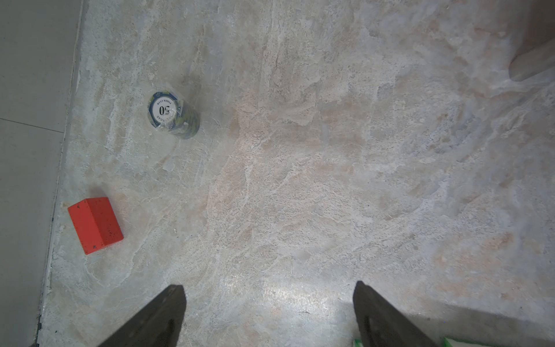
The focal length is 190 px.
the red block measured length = 0.057 m
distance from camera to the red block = 0.227 m
